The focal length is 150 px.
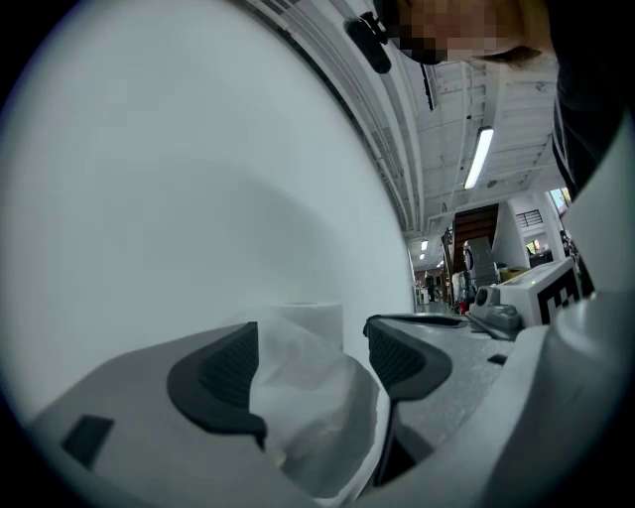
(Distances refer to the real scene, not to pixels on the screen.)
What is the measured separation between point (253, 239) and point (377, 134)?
1.638m

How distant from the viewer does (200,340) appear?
0.050 meters

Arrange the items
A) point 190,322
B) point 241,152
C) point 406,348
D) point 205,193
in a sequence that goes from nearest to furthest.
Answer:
point 406,348 < point 190,322 < point 205,193 < point 241,152

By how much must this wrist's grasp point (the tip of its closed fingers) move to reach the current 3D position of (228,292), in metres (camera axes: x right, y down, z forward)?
(-0.096, -0.015, 0.026)

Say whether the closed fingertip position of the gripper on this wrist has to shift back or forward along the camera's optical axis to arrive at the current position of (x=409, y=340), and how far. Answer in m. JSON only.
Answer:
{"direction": "back", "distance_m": 0.058}

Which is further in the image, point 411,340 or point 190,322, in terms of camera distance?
point 190,322

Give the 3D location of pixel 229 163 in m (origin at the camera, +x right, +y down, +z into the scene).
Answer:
(-0.109, -0.114, 0.156)

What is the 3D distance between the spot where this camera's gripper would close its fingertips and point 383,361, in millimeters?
52

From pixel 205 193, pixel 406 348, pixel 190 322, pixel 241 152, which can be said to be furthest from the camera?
pixel 241 152

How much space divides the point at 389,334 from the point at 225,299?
143mm

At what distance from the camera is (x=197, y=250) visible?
0.118 meters

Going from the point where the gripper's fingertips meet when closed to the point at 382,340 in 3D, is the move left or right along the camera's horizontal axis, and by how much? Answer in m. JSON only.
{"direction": "right", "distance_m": 0.026}

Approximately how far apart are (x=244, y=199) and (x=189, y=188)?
66 mm

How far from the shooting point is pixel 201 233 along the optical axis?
0.123 meters

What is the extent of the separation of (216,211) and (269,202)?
0.259 ft

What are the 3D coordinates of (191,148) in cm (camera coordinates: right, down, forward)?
(-13.8, -11.7, 11.6)

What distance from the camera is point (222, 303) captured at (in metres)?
0.128

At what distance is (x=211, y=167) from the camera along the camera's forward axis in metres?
0.137

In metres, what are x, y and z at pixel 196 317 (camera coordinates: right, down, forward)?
(-0.106, 0.057, 0.106)

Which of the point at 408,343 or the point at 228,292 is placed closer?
the point at 408,343

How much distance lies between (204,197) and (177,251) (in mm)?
62

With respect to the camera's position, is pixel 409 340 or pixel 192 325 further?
pixel 192 325

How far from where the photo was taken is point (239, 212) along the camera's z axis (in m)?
0.161

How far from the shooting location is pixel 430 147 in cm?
140.8

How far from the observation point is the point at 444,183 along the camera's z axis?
1.886 meters

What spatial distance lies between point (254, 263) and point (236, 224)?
0.049m

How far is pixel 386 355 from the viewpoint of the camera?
6.4 centimetres
